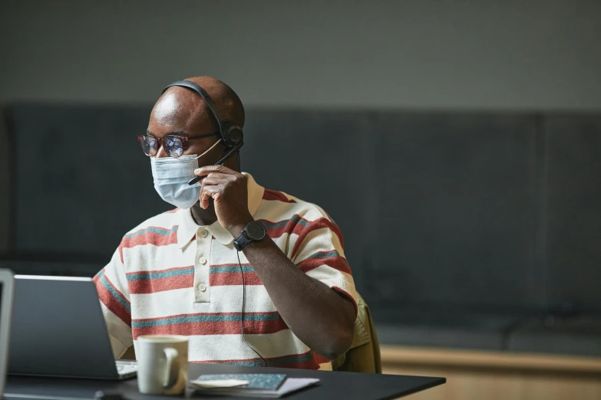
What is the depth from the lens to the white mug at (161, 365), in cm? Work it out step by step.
Edge pixels: (161, 335), (161, 394)
Real span parallel to the image plane ≈ 11.5 cm
Span in the image = 394 - 335 = 59 px
Focal length ≈ 2570 px
Distance = focal length × real span / span in the image = 2570 × 11.5 / 59 = 500.9 cm
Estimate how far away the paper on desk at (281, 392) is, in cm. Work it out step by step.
Edge pixels: (204, 394), (319, 379)
Real span parallel to the image plane ≈ 22.3 cm
Span in the image = √((319 - 204)² + (394 - 379)²) = 116 px
Distance = focal length × real span / span in the image = 2570 × 22.3 / 116 = 494.1 cm
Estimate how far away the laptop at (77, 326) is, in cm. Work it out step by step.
Edge pixels: (8, 363), (136, 363)
Real span parallel to the image plane ≈ 25.2 cm
Span in the image = 136 - 8 = 128 px
Distance = focal length × real span / span in the image = 2570 × 25.2 / 128 = 506.0 cm
